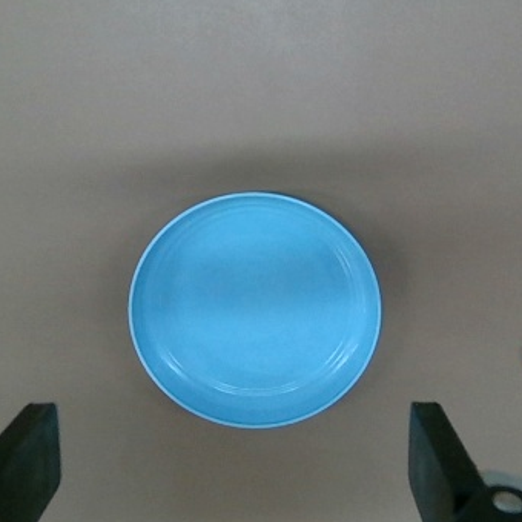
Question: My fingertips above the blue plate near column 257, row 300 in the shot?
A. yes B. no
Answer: B

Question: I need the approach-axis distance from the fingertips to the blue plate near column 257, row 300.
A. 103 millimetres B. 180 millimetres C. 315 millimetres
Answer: C

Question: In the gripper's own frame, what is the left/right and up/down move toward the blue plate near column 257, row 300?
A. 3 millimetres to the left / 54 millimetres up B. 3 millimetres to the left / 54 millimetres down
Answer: B

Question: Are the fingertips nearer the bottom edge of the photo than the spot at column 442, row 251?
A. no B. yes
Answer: B

